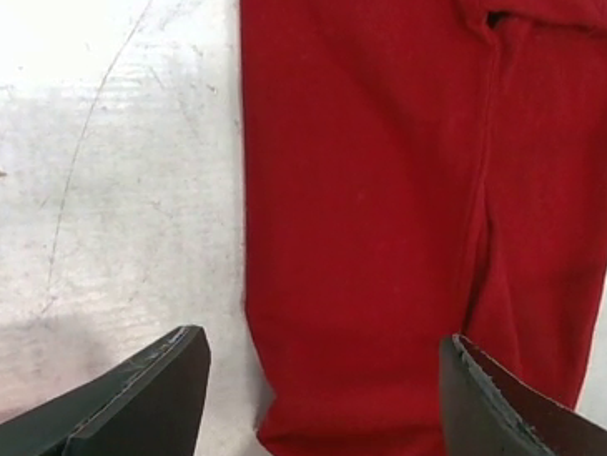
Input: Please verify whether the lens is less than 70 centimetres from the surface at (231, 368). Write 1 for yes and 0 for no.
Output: 1
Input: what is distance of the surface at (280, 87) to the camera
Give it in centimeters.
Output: 27.2 centimetres
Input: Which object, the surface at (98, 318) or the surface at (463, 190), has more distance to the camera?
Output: the surface at (463, 190)
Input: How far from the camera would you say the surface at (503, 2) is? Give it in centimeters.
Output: 29.7 centimetres
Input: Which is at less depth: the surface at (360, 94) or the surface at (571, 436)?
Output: the surface at (571, 436)
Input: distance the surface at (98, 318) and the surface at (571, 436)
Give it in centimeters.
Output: 21.8 centimetres
